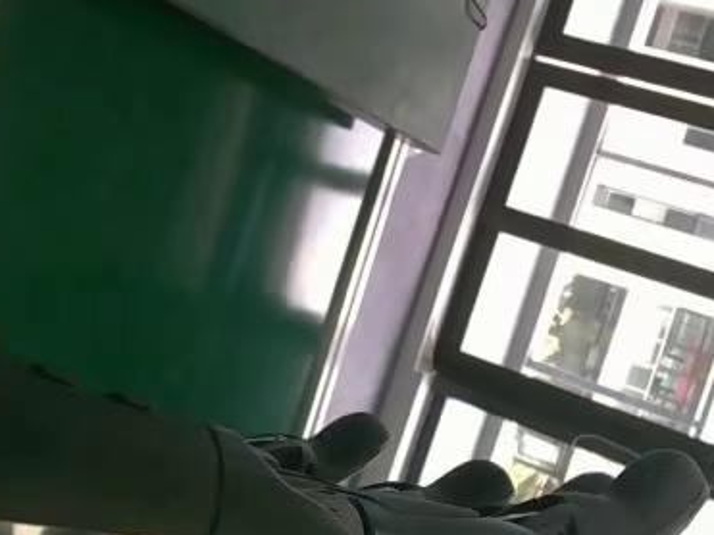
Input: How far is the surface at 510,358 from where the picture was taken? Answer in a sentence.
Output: The surface at 510,358 has a depth from the camera of 2783 millimeters.
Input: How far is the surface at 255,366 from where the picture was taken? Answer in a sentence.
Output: The surface at 255,366 has a depth from the camera of 769 millimeters.
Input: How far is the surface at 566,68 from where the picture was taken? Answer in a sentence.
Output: The surface at 566,68 has a depth from the camera of 2793 millimeters.
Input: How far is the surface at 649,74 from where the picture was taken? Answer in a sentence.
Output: The surface at 649,74 has a depth from the camera of 2679 millimeters.
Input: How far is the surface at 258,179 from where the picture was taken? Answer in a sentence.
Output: The surface at 258,179 has a depth from the camera of 672 millimeters.
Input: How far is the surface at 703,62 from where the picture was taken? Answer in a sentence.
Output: The surface at 703,62 has a depth from the camera of 2647 millimeters.
